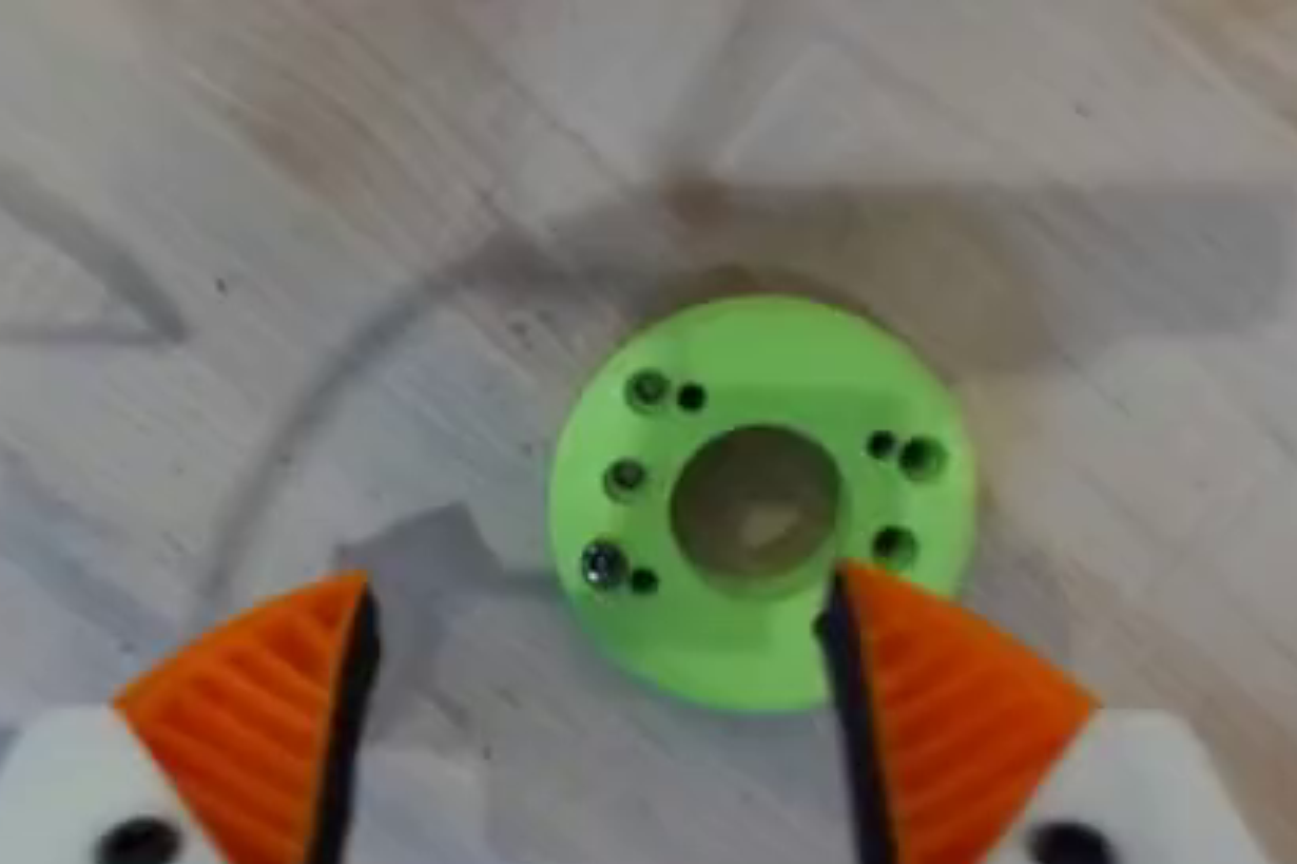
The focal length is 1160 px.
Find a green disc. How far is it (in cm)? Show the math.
Pixel: (763, 447)
Opposite edges: (591, 635), (916, 359)
Size in the image = √((916 − 591)² + (635 − 359)²) = 426 px
Physical size ≈ 8.8 cm
Depth = focal length × physical size ÷ size in the image = 1160 × 8.8 ÷ 426 = 24.0 cm
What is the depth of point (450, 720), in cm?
27.6
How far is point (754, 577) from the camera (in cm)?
25.3
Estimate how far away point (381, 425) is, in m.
0.261
